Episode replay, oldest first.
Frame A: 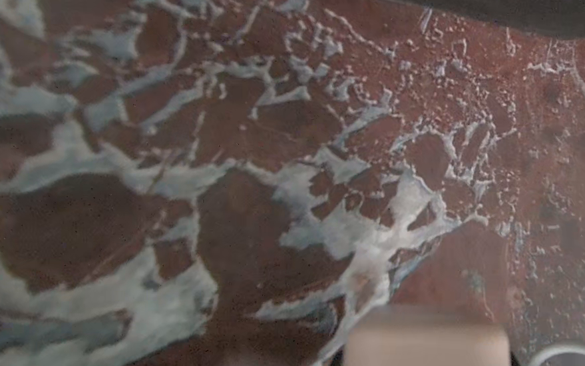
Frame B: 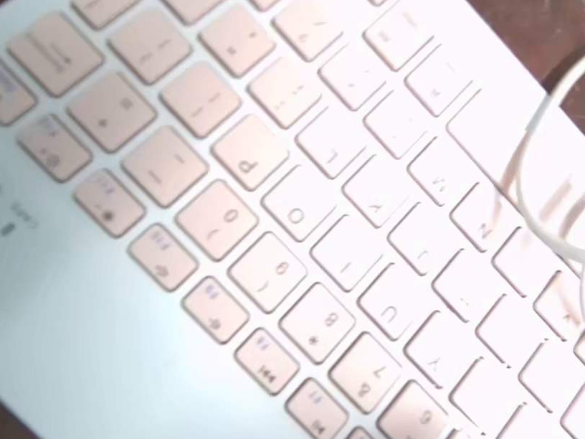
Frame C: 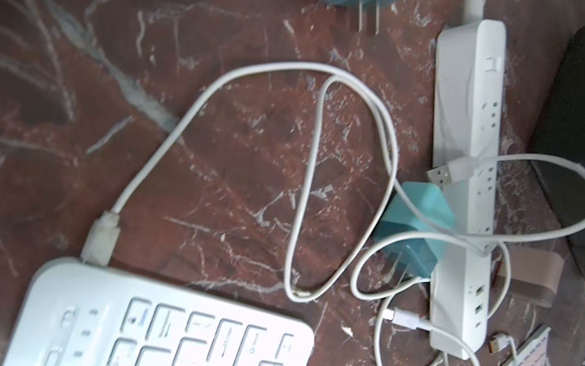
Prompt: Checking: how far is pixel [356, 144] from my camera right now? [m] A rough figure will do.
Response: around 0.21 metres

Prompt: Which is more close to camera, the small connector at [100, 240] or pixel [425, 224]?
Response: the small connector at [100, 240]

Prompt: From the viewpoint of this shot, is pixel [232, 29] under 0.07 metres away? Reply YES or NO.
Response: NO

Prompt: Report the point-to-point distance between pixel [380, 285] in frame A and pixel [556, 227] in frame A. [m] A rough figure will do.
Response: around 0.08 metres

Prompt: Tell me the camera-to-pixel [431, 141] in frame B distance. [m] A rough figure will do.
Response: around 0.13 metres

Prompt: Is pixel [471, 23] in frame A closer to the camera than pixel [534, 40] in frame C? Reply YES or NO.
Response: YES

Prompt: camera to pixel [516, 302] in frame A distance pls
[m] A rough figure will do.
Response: around 0.15 metres

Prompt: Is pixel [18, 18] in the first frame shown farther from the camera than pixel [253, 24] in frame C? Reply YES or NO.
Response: NO

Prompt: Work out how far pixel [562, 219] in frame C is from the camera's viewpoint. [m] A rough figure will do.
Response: around 0.44 metres

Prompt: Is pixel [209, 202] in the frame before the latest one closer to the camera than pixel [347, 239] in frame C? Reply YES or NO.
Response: YES

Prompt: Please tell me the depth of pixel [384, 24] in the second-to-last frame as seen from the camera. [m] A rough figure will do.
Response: around 0.14 metres

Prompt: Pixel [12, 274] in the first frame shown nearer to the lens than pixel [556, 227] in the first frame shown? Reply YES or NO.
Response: YES

